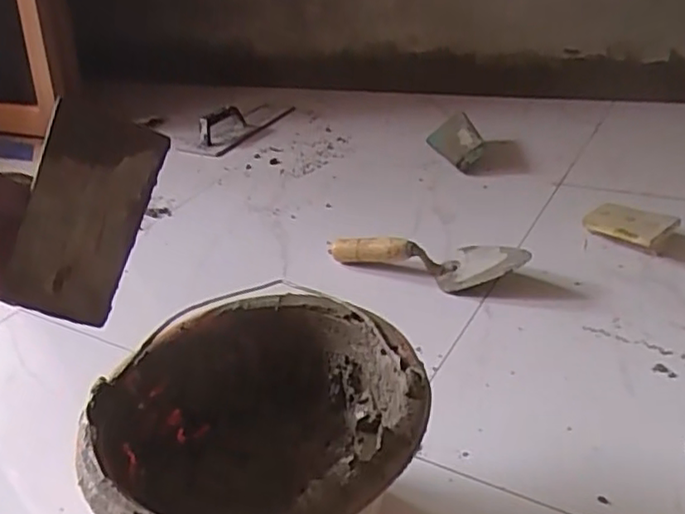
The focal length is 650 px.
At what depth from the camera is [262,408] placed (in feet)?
1.92

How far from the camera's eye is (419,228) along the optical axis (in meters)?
0.98

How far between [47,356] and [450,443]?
0.56 meters

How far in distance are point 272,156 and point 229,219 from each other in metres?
0.21

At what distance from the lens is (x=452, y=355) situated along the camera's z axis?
739 millimetres

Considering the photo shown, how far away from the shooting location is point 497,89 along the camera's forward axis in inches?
54.84

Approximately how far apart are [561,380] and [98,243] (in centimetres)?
49.8

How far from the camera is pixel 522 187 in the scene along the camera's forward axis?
108.2 centimetres

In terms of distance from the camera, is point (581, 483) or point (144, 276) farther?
point (144, 276)

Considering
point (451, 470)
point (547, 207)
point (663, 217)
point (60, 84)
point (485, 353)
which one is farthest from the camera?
point (60, 84)

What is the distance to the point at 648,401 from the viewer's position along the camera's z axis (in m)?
0.66

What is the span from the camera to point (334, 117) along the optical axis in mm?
1431

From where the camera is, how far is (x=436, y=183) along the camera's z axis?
44.17 inches

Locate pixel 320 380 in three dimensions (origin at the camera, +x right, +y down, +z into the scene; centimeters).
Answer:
(-1.9, 11.0, 57.8)

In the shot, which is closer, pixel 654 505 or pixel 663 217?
pixel 654 505

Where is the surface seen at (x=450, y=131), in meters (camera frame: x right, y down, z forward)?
(0.196, -0.228, 1.181)

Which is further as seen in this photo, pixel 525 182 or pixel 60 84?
pixel 60 84

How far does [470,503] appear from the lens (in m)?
0.57

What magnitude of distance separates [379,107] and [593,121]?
0.45 m

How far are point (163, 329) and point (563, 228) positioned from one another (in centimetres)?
61.8

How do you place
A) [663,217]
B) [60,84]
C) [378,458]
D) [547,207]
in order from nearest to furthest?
[378,458] → [663,217] → [547,207] → [60,84]

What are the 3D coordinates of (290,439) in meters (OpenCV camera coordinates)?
(-0.047, 0.163, 0.579)

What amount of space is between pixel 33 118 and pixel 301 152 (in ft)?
2.60
